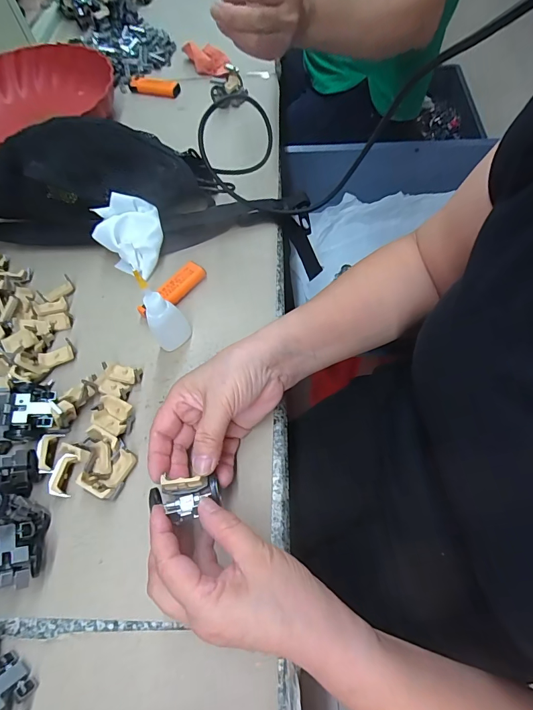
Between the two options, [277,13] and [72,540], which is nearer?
[72,540]

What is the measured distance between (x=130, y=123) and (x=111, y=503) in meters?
0.58

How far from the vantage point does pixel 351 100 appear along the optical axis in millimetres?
793

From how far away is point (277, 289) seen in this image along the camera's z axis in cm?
40.7

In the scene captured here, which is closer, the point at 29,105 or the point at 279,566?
the point at 279,566

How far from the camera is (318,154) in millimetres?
774

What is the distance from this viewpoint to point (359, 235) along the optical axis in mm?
812

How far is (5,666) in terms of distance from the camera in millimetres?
244

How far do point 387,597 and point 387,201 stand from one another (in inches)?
29.28

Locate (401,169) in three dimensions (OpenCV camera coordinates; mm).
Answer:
(270, -364, 776)

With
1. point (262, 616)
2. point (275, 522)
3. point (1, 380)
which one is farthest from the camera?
point (1, 380)

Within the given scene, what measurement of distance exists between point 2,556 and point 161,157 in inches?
15.93

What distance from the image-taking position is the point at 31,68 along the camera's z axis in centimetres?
65.5

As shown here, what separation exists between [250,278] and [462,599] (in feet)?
1.16

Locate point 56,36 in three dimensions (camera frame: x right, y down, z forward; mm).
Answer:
(-413, -621, 813)

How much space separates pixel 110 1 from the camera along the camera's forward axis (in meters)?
0.77

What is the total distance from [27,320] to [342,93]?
75.0 cm

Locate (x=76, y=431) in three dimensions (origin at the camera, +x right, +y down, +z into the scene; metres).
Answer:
(-0.174, 0.072, 0.342)

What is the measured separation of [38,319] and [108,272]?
0.295 feet

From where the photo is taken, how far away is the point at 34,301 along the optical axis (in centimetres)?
41.5

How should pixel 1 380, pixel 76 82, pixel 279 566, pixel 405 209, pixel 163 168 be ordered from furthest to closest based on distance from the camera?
pixel 405 209 → pixel 76 82 → pixel 163 168 → pixel 1 380 → pixel 279 566

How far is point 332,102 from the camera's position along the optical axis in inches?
32.13

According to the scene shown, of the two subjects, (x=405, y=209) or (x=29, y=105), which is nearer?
(x=29, y=105)
